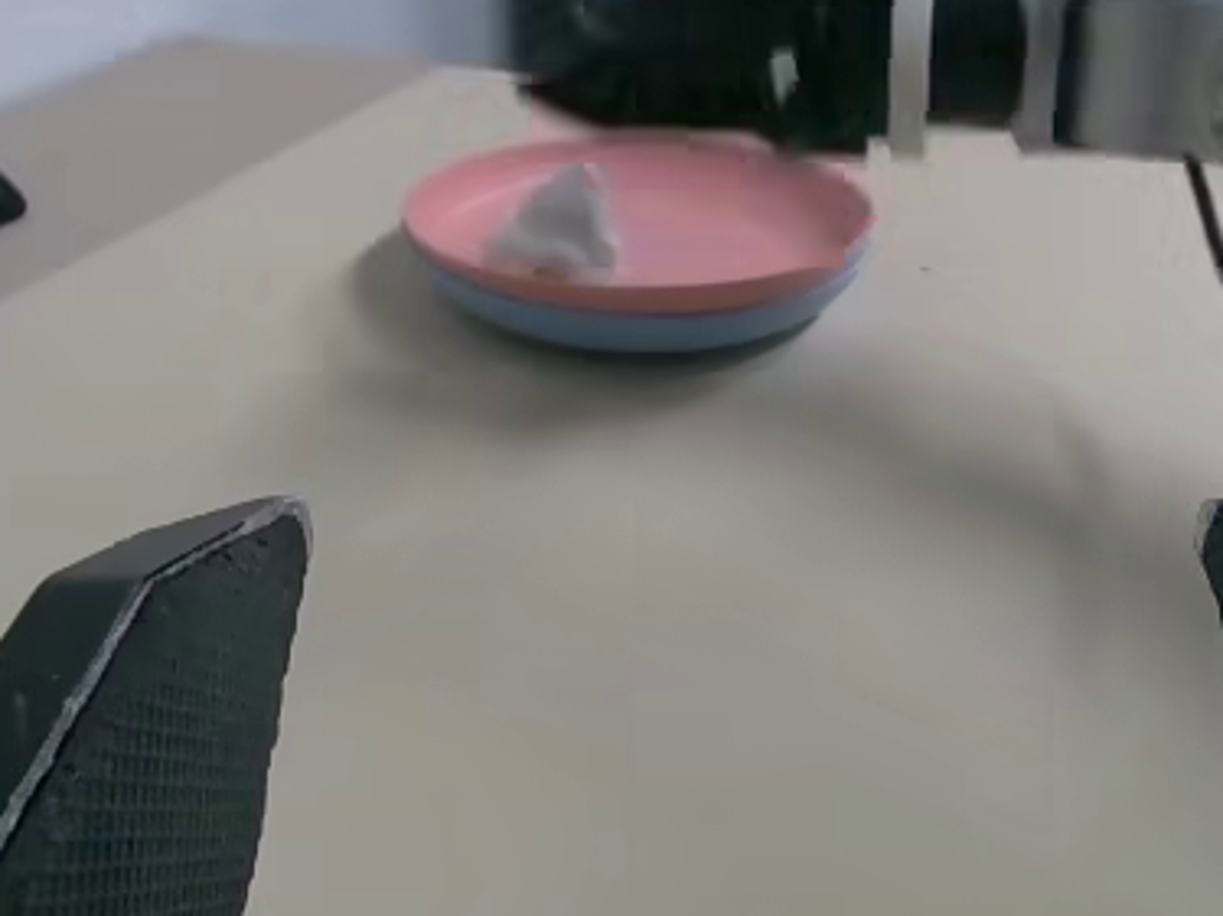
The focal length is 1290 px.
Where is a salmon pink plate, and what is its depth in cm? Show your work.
Location: (719, 226)
Opposite edges: (406, 226), (869, 226)
Span in the image = 869 - 406 = 463 px
Actual span ≈ 18.8 cm
Depth = focal length × actual span / span in the image = 1290 × 18.8 / 463 = 52.4 cm
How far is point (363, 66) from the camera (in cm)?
82.2
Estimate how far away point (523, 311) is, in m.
0.47
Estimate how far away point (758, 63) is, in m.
0.38
